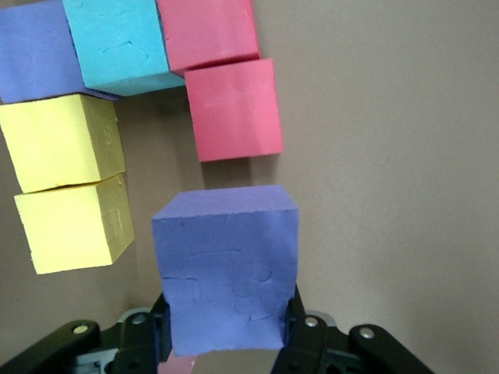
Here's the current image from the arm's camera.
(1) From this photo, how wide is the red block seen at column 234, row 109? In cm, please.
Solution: around 5.8cm
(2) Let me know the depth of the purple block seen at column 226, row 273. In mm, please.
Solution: around 123mm
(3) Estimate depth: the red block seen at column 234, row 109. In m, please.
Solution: around 0.199m
